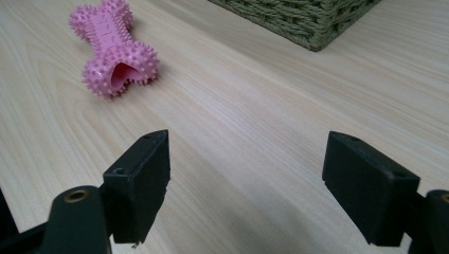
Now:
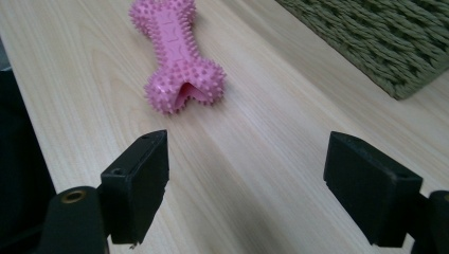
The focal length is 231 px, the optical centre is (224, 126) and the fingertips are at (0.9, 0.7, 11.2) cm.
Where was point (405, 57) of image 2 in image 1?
[305, 11]
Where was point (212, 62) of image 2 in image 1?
[141, 43]
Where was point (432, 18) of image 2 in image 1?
out of view
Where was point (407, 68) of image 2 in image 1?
[310, 19]
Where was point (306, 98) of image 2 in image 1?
[236, 64]
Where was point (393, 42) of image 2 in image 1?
[293, 1]
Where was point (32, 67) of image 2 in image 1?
out of view
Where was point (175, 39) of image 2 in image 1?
[109, 32]
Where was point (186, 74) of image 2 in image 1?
[119, 55]
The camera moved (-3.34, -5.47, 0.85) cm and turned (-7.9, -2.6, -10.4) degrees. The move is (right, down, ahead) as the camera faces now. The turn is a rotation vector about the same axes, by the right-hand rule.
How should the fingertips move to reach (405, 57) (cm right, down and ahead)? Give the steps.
Match in image 1: (305, 11)
Lens distortion: small
With the camera's turn undone = (305, 11) rotated by (7.9, 2.6, 10.4) degrees = (349, -15)
Disparity in y = -15 - 57 = -72 px
Pixels from centre = -15 - 126 = -141 px
Depth = (focal length * move down - pixels from centre * move ahead) / disparity = (231 * (-5.47) - (-141) * 0.85) / (-72) = (-1263.57 - (-119.85)) / (-72) = -1143.72 / (-72) = 15.9 cm
Right of the camera = (x - centre x) * depth / focal length = (405 - 224) * 15.9 / 231 = 12.5 cm
Down from the camera = (y - centre y) * depth / focal length = (57 - 126) * 15.9 / 231 = -4.7 cm
From the fingertips = (right, down, depth) - fingertips = (12.5, -4.7, 15.9) - (0.9, 0.7, 11.2) = (11.6, -5.4, 4.7) cm
If I closed now, would that point be between the fingertips? no
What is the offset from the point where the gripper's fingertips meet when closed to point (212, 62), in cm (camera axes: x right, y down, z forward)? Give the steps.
Match in image 1: (141, 43)
Lens distortion: small
With the camera's turn undone = (141, 43) rotated by (7.9, 2.6, 10.4) degrees = (168, -7)
Disparity in y = -7 - 62 = -69 px
Pixels from centre = -7 - 126 = -133 px
Depth = (focal length * move down - pixels from centre * move ahead) / disparity = (231 * (-5.47) - (-133) * 0.85) / (-69) = (-1263.57 - (-113.05)) / (-69) = -1150.52 / (-69) = 16.7 cm
Right of the camera = (x - centre x) * depth / focal length = (212 - 224) * 16.7 / 231 = -0.9 cm
Down from the camera = (y - centre y) * depth / focal length = (62 - 126) * 16.7 / 231 = -4.6 cm
From the fingertips = (right, down, depth) - fingertips = (-0.9, -4.6, 16.7) - (0.9, 0.7, 11.2) = (-1.8, -5.3, 5.5) cm
If I closed now, would that point be between the fingertips? no
